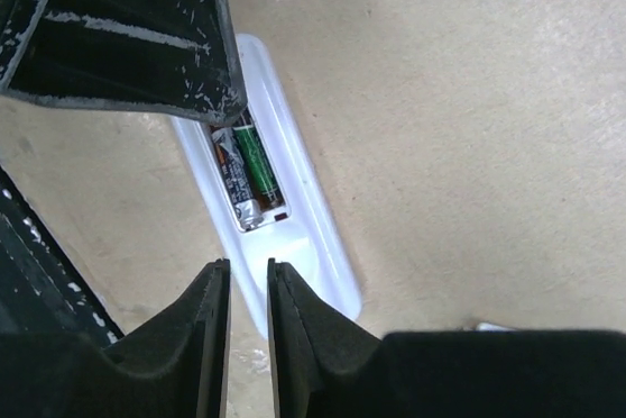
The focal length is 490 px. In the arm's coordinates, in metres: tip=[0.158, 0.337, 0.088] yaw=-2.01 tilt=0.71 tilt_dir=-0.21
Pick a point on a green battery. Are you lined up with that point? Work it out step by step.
Green battery: pixel (255, 162)
Where the gripper would land if it went straight down: (276, 222)
Error right in the picture ≈ -0.010 m
Error up in the picture ≈ 0.025 m
Picture right, in the arm's axes = (cos(yaw), sin(yaw)) = (cos(-2.01), sin(-2.01)) = (-0.425, -0.905)
Picture up, in the arm's axes = (-sin(yaw), cos(yaw)) = (0.905, -0.425)
Move = error right · picture right + error up · picture up = -0.010 · (-0.425, -0.905) + 0.025 · (0.905, -0.425) = (0.027, -0.002) m
Goal = tip + move = (0.158, 0.337) + (0.027, -0.002) = (0.185, 0.335) m
Length of the move = √(0.027² + (-0.002)²) = 0.027 m
Lined up (within 0.02 m)? 0.027 ≥ 0.02, so no
